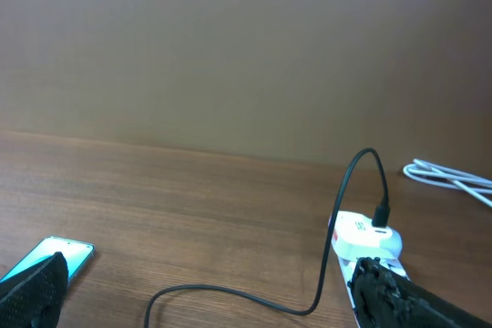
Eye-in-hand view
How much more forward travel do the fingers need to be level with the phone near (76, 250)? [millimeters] 200 millimetres.
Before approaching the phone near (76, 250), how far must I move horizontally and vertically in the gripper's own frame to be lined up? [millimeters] Left by 158 millimetres / down by 166 millimetres.
